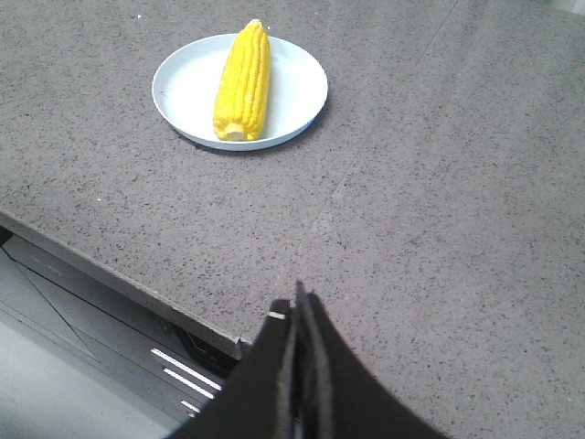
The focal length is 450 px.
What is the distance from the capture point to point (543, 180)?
43.6 cm

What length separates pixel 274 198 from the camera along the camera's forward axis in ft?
1.346

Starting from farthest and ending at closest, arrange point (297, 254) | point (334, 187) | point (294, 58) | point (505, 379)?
1. point (294, 58)
2. point (334, 187)
3. point (297, 254)
4. point (505, 379)

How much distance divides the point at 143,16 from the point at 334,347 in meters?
0.606

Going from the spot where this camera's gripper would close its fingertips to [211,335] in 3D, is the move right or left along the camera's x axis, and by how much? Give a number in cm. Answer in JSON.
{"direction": "left", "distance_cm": 6.2}

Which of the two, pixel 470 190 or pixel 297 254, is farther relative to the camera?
pixel 470 190

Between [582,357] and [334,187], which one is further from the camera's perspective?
[334,187]

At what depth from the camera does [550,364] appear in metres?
0.327

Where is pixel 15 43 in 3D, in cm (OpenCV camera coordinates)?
(-32.6, -19.7, 54.0)

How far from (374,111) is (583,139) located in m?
0.218

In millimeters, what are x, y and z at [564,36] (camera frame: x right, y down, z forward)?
(364, -229, 600)

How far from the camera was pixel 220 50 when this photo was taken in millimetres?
532

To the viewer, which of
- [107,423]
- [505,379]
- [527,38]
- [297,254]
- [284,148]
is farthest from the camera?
[107,423]

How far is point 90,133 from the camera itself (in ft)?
1.485

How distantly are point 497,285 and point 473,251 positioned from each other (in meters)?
0.034

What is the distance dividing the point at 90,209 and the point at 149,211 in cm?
5.1

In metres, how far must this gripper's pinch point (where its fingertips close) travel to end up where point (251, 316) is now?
0.229

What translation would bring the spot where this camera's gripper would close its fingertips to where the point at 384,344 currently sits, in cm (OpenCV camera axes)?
(6.6, 6.7, 21.4)

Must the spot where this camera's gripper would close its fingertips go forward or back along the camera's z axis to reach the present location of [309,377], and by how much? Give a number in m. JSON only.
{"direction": "back", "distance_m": 0.036}

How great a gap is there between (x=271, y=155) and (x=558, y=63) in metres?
0.390

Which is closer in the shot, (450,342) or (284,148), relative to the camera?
(450,342)

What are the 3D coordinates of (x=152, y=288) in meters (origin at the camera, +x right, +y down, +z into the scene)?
(-0.106, 0.061, 0.348)

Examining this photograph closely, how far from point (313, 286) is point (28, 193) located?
264 millimetres

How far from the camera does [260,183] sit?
42.0 cm

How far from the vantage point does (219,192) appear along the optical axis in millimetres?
412

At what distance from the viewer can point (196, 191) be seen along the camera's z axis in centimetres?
41.1

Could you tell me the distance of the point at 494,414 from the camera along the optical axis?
0.304 meters
